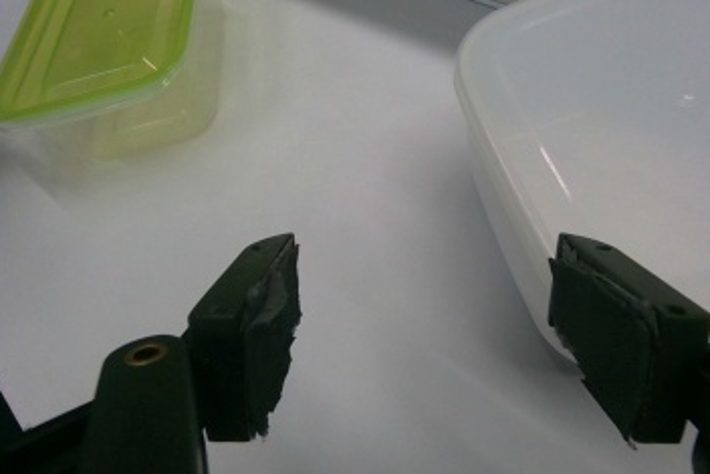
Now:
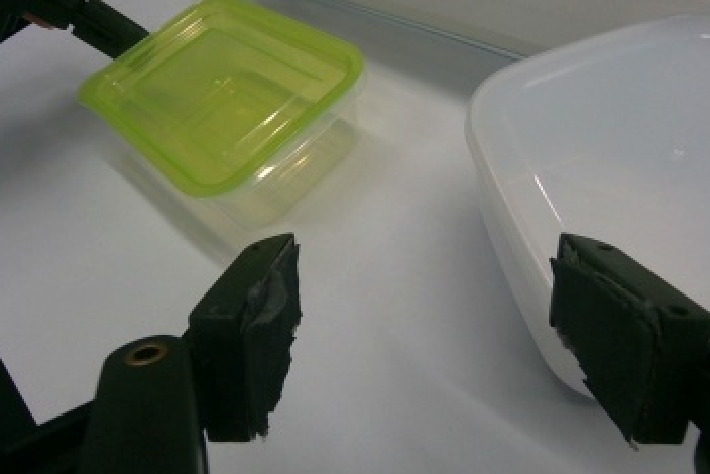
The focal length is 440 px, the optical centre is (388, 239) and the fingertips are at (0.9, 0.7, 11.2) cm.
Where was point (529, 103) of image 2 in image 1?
[523, 52]
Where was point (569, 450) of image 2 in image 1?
[560, 421]
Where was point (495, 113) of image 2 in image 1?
[487, 64]
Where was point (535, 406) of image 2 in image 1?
[526, 375]
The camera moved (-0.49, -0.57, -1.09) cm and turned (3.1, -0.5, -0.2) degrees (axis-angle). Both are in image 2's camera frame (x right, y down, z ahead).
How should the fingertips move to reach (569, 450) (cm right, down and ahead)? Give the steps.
Match in image 1: (560, 421)
Lens distortion: small
Without the rotation = (560, 421) rotated by (-3.1, 0.5, 0.2) degrees = (568, 451)
Shift in x = 568 - 569 = -1 px, too small to triangulate
Estimated depth: about 15.9 cm
Right of the camera = (x - centre x) * depth / focal length = (569 - 388) * 15.9 / 440 = 6.5 cm
Down from the camera = (y - centre y) * depth / focal length = (450 - 239) * 15.9 / 440 = 7.6 cm
From the fingertips = (right, down, depth) - fingertips = (6.5, 7.6, 15.9) - (0.9, 0.7, 11.2) = (5.6, 6.9, 4.7) cm
Would the fingertips close on that exact spot? no
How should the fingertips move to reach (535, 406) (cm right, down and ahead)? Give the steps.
Match in image 1: (526, 375)
Lens distortion: small
Without the rotation = (526, 375) rotated by (-3.1, 0.5, 0.2) degrees = (532, 402)
Shift in y = 402 - 406 = -4 px, too small to triangulate
Estimated depth: about 16.9 cm
Right of the camera = (x - centre x) * depth / focal length = (535 - 388) * 16.9 / 440 = 5.6 cm
Down from the camera = (y - centre y) * depth / focal length = (406 - 239) * 16.9 / 440 = 6.4 cm
From the fingertips = (right, down, depth) - fingertips = (5.6, 6.4, 16.9) - (0.9, 0.7, 11.2) = (4.7, 5.7, 5.7) cm
Would the fingertips close on that exact spot? no
